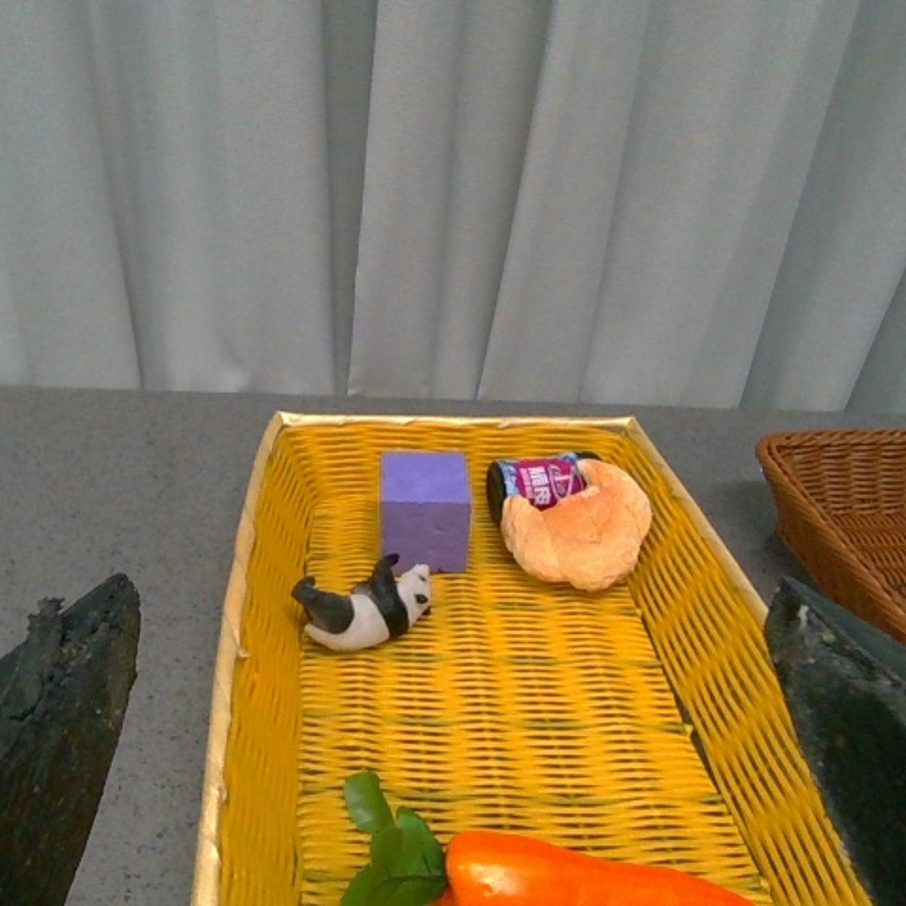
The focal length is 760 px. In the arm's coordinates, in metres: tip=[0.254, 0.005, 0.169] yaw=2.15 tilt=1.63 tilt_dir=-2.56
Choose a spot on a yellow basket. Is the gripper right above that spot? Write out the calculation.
Yellow basket: pixel (248, 569)
Going straight down, the gripper lands: below the image
Error right in the image ≈ -0.077 m
Error up in the image ≈ 0.262 m
Image right, in the arm's axes = (cos(yaw), sin(yaw)) = (cos(2.15), sin(2.15)) = (-0.547, 0.837)
Image up, in the arm's axes = (-sin(yaw), cos(yaw)) = (-0.837, -0.547)
Move = error right · image right + error up · image up = -0.077 · (-0.547, 0.837) + 0.262 · (-0.837, -0.547) = (-0.177, -0.208) m
Target = tip + move = (0.254, 0.005) + (-0.177, -0.208) = (0.077, -0.203) m
Length of the move = √((-0.177)² + (-0.208)²) = 0.273 m
Lined up (within 0.02 m)? 0.273 ≥ 0.02, so no
